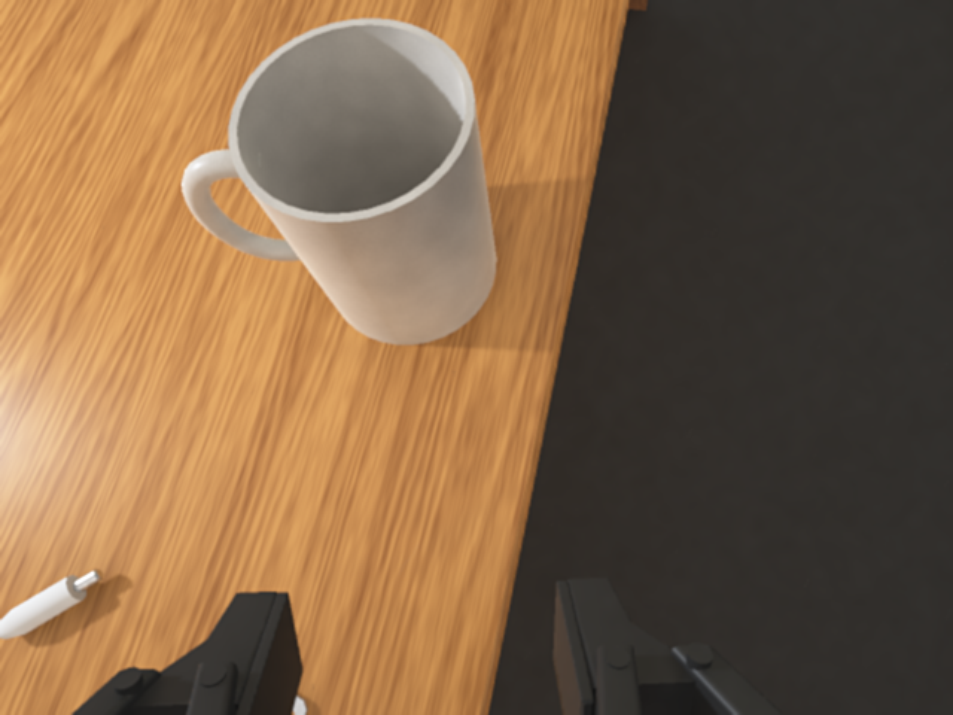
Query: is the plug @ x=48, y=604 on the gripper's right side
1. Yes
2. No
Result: 2.
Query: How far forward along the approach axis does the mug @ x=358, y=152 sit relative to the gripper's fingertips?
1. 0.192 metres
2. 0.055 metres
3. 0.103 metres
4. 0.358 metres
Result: 1.
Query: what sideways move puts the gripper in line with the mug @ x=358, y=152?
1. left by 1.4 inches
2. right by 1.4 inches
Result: 1.
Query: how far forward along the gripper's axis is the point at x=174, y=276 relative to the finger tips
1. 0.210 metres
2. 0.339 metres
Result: 1.
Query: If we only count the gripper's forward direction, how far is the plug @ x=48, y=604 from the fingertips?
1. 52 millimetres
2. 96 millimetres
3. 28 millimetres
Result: 2.
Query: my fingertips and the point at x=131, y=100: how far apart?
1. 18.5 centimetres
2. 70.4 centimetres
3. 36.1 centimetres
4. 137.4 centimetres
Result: 3.
